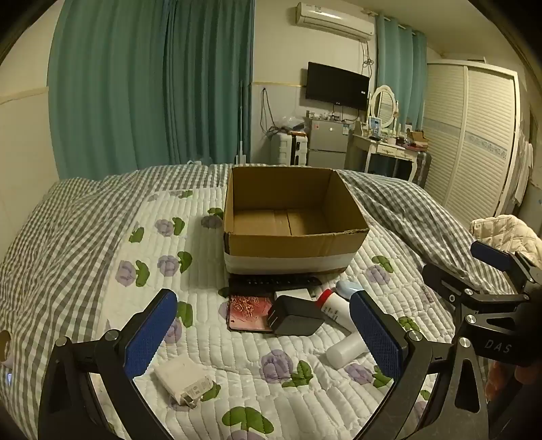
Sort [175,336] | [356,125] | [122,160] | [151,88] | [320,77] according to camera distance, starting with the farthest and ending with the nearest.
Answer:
[356,125]
[320,77]
[151,88]
[122,160]
[175,336]

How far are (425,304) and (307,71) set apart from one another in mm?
2230

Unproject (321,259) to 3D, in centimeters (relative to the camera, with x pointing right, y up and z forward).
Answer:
(9.1, -4.3, 31.3)

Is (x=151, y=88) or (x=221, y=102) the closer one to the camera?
(x=151, y=88)

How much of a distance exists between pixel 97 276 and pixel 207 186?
0.38m

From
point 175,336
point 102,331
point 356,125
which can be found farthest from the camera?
point 356,125

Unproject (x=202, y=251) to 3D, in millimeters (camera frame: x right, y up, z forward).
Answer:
(-110, -36, 366)

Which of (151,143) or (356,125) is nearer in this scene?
(151,143)

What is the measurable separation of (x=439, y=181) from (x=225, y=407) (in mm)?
2728

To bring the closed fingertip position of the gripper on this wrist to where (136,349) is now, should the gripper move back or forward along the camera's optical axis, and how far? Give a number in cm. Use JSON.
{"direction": "back", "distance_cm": 7.1}

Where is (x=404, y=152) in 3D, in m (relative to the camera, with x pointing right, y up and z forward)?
(1.524, 0.853, 1.750)

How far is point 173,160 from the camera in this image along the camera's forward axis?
2086mm

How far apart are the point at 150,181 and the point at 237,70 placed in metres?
1.93

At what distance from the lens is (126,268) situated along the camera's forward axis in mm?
266

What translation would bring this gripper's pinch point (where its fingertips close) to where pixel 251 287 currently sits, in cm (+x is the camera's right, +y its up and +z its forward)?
(-1.8, -5.1, 18.3)

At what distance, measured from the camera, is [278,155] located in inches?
70.87

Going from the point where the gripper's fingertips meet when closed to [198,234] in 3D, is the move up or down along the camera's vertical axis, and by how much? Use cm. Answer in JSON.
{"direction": "up", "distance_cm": 3.0}

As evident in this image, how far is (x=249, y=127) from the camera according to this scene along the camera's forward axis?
79.38 inches

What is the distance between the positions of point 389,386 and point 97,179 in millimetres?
1481

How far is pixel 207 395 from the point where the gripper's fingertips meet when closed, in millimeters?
162

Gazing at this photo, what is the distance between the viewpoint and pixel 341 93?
5.772ft

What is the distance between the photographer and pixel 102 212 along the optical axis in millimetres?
385

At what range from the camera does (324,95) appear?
178.2 centimetres

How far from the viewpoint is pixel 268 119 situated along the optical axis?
1973mm

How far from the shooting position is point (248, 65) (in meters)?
1.63

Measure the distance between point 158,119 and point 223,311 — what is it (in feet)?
6.92

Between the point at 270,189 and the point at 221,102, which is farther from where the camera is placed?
the point at 221,102
